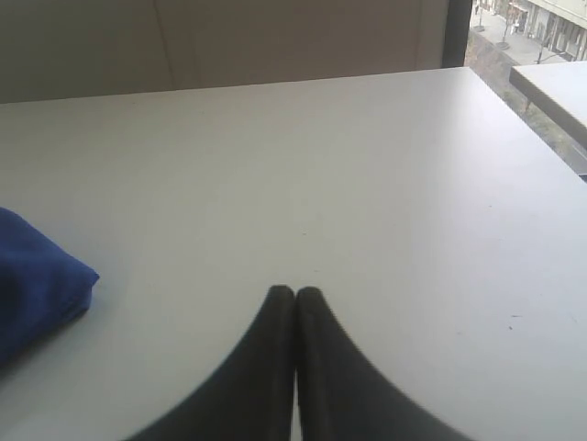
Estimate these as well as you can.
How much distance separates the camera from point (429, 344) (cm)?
29.9 centimetres
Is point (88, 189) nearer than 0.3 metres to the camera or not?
no
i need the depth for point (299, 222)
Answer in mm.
417 millimetres
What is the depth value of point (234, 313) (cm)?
33.2 centimetres
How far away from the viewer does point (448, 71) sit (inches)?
27.6 inches
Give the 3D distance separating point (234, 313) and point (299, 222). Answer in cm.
11.6 centimetres
